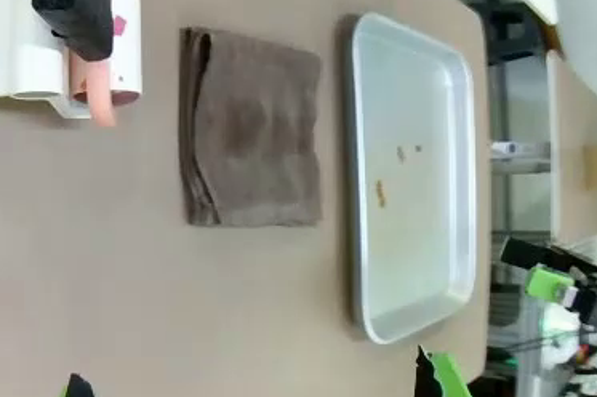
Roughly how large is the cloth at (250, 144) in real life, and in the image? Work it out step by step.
Physical size ≈ 16.0 cm
Endpoints: (250, 39), (250, 226)
Size in pixels = 226 − 39 = 187 px
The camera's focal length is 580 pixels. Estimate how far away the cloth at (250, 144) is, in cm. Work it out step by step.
Distance from the camera = focal length × physical size ÷ size in pixels = 580 × 16.0 ÷ 187 = 49.6 cm
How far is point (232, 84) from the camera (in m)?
0.461
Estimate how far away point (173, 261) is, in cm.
43.6
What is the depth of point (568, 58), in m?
3.389
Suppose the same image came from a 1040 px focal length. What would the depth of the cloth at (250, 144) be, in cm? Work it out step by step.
Distance from the camera = focal length × physical size ÷ size in pixels = 1040 × 16.0 ÷ 187 = 89.0 cm
